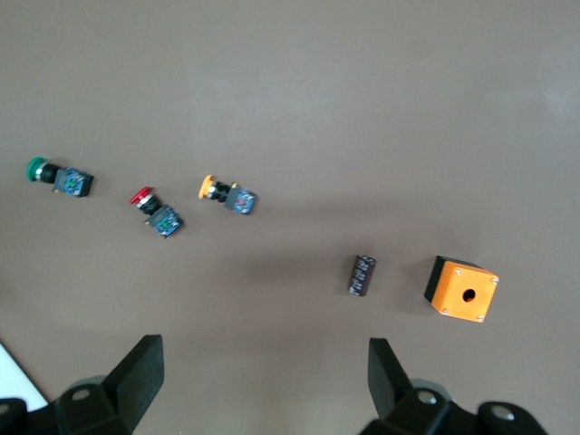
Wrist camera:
how far away is the spot at (526,142) from the camera in this shot
Use m. Leave out the unit. -> 0.547
the spot at (152,416) vs the spot at (496,408), which is further away -> spot at (152,416)
What's the camera's distance to the spot at (413,330) (m)? Leave out the unit. -> 0.600
How far is the spot at (90,333) from me, looking through this camera (m)? Leave out the unit. -> 0.579
Measure the straight-line distance from the spot at (116,25) to the spot at (152,416). Use m. Leave out the unit. -> 0.635
I'd like the distance from the camera to the spot at (267,234). Use m. Leave out the unit. -> 0.559
How far away does the spot at (116,25) sit from the point where this was shot (m)? Leave out the unit. -> 0.494
